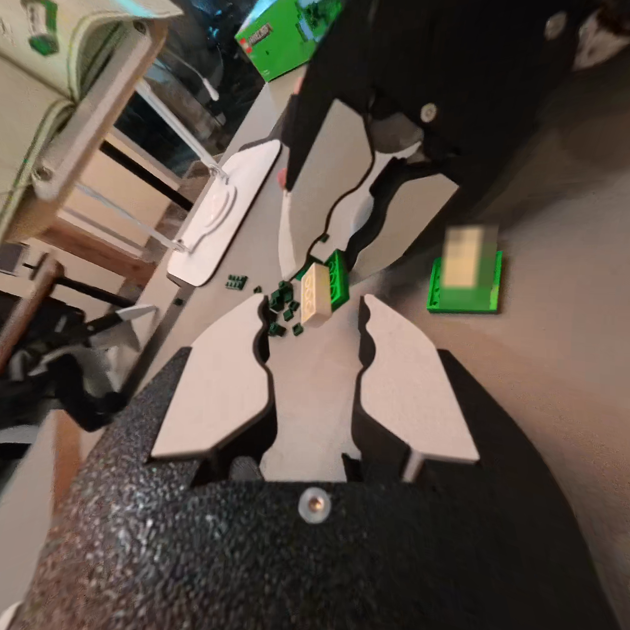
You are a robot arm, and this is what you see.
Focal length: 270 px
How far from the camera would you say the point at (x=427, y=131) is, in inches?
4.5 inches

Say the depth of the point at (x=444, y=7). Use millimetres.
89 millimetres

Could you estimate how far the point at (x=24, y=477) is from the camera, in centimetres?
39.9 centimetres

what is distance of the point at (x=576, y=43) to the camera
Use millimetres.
95 millimetres

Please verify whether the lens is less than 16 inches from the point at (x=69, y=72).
Yes

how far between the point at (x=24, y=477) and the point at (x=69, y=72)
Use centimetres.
53.0 centimetres

